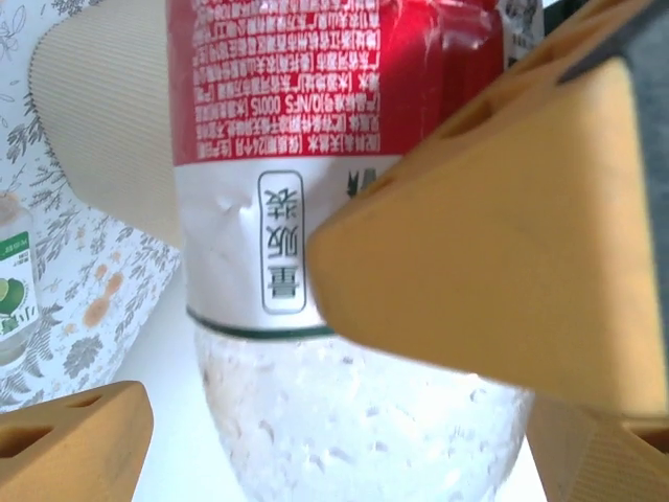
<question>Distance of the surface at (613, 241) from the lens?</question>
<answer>1.5 in</answer>
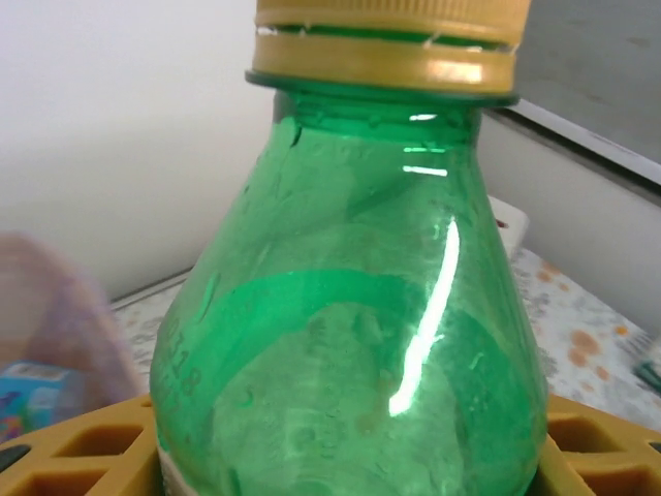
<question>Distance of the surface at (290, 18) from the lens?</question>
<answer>2.5 in</answer>
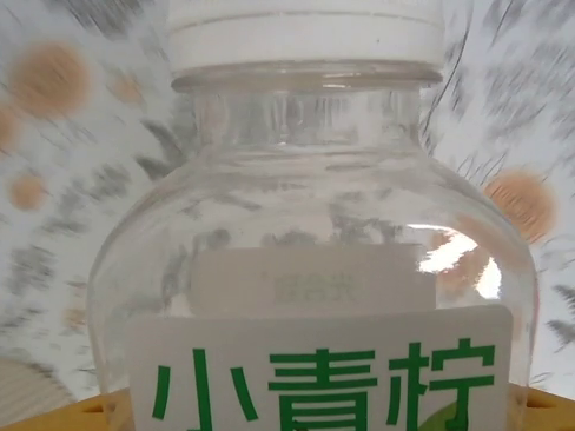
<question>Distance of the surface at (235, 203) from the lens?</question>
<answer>2.5 in</answer>
